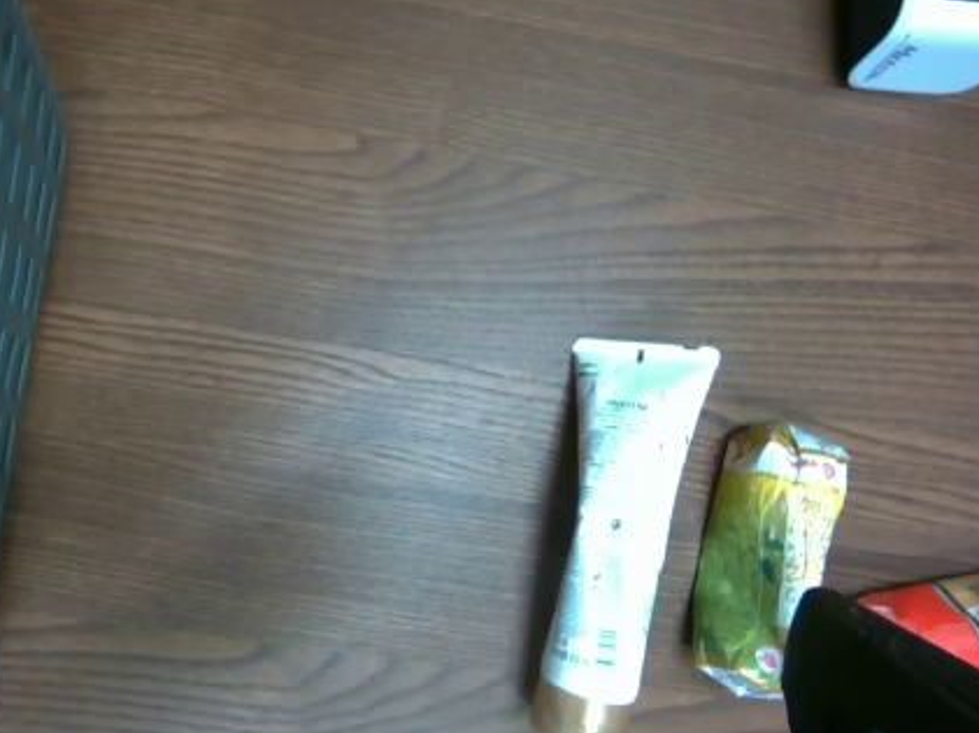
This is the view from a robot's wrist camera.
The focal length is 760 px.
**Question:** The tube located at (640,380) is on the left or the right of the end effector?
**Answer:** right

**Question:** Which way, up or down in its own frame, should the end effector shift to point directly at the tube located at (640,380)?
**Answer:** down

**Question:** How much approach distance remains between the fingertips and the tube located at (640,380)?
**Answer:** 282 mm

